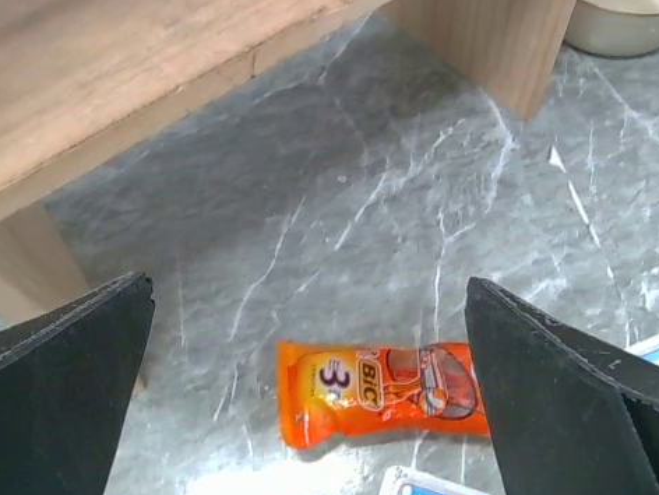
Q: What distance is there between pixel (x=150, y=248) and pixel (x=17, y=102)? Answer in inches. Tell me briefly.
A: The 3D distance between pixel (x=150, y=248) and pixel (x=17, y=102) comes to 8.8 in.
Q: How much distance lies between pixel (x=536, y=285) and pixel (x=97, y=183), point to point? Answer in inches. Tell me briefly.
A: The distance separating pixel (x=536, y=285) and pixel (x=97, y=183) is roughly 14.5 in.
Q: From the camera, how far is pixel (x=518, y=347)? Answer in inches. Answer in a sentence.
A: From the viewpoint of this photo, pixel (x=518, y=347) is 4.3 in away.
Q: Which sits further from the lens, pixel (x=349, y=102) or pixel (x=536, y=285)? Answer in a sentence.
A: In terms of distance to the camera, between pixel (x=536, y=285) and pixel (x=349, y=102) the larger belongs to pixel (x=349, y=102).
Q: How far away does pixel (x=353, y=9) sit from the point where this was shot? Answer in inches. Tell me briefly.
A: From the lens, pixel (x=353, y=9) is about 9.5 in away.
Q: Can you tell how far pixel (x=150, y=248) is from the camera? Answer in inches. Tell me briefly.
A: Along the camera's viewing axis, pixel (x=150, y=248) is 17.1 in out.
Q: What is the direct line distance between pixel (x=349, y=102) and pixel (x=518, y=347)? Answer in inches. Answer in a sentence.
A: A straight line from pixel (x=349, y=102) to pixel (x=518, y=347) would be 16.3 in long.
Q: Need the farther of pixel (x=17, y=102) and pixel (x=97, y=183) from the camera. Answer in a sentence.
A: Between pixel (x=17, y=102) and pixel (x=97, y=183), the one lying at greater depth is pixel (x=97, y=183).
